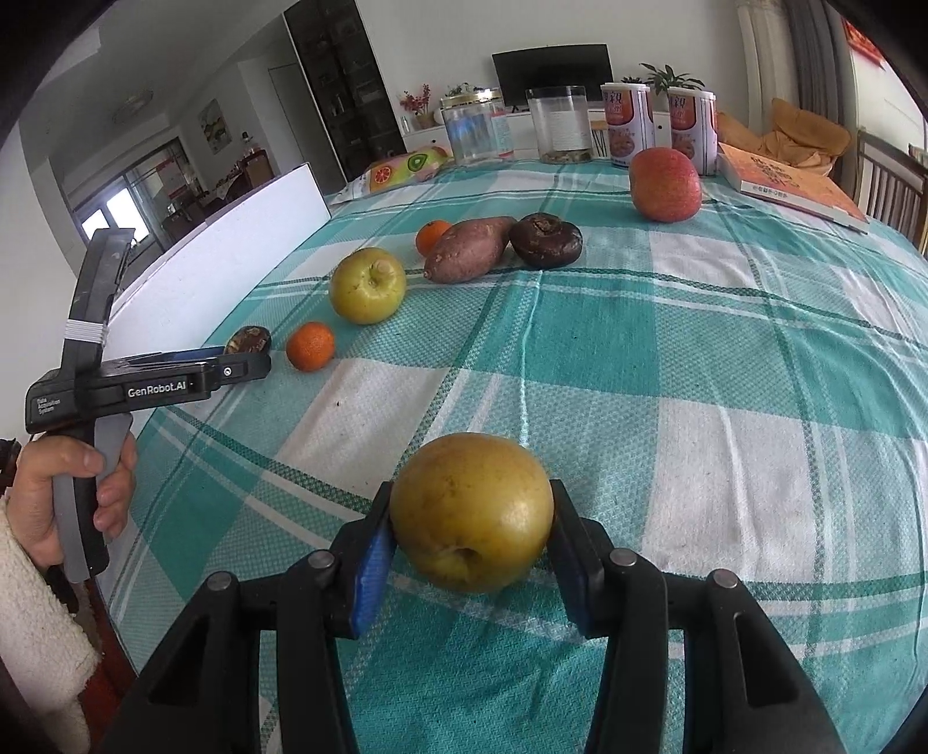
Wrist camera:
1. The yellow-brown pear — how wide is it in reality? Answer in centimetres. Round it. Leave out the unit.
4
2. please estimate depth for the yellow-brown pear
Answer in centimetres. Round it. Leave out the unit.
8
